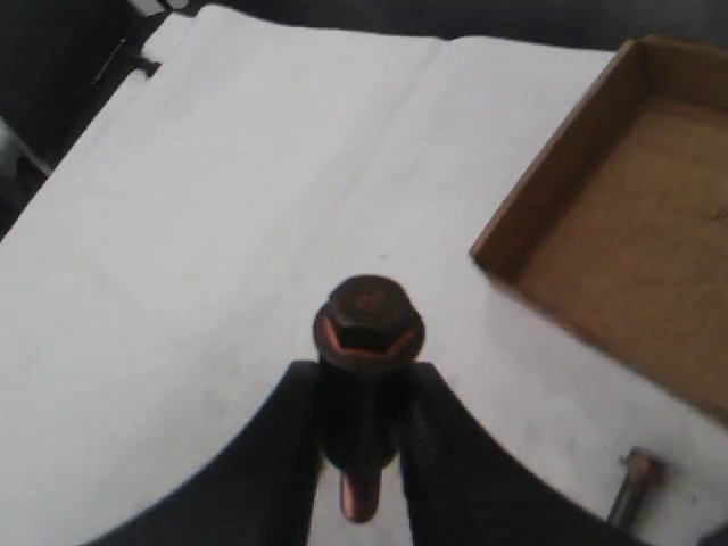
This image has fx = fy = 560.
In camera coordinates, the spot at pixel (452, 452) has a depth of 8.2 centimetres.
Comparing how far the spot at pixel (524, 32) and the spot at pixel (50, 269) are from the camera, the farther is the spot at pixel (50, 269).
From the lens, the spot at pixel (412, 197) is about 38.5 centimetres away.
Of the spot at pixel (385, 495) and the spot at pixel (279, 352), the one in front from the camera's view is the spot at pixel (385, 495).
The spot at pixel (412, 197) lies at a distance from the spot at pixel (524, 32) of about 14.9 centimetres.
